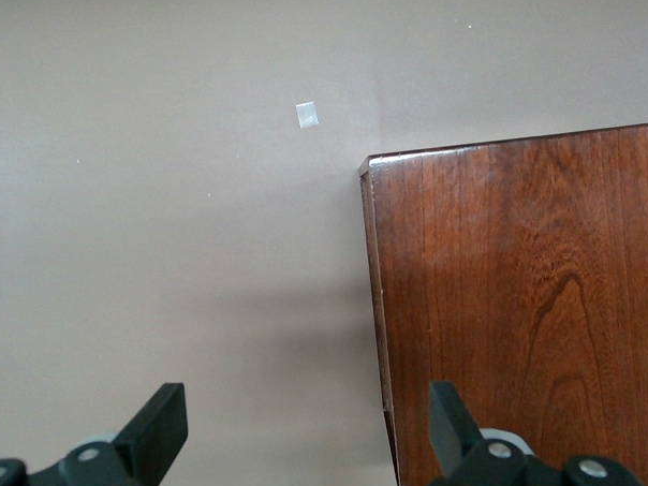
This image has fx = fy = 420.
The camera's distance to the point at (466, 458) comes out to 0.11 metres.
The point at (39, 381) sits 0.59 metres from the camera.
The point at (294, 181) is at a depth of 0.55 metres.
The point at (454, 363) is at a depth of 0.35 metres.
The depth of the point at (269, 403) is 0.59 metres.
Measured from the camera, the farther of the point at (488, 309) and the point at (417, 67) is the point at (417, 67).
